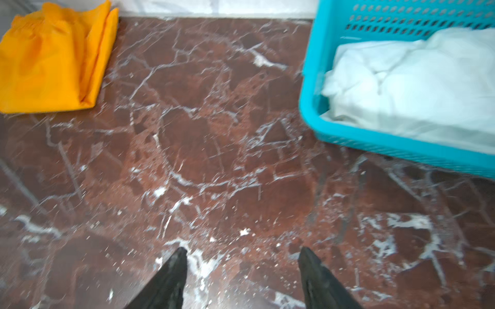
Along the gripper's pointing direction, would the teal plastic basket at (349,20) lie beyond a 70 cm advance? no
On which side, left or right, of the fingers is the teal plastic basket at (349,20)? right
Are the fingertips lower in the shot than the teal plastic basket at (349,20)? yes
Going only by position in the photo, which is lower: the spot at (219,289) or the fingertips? the spot at (219,289)
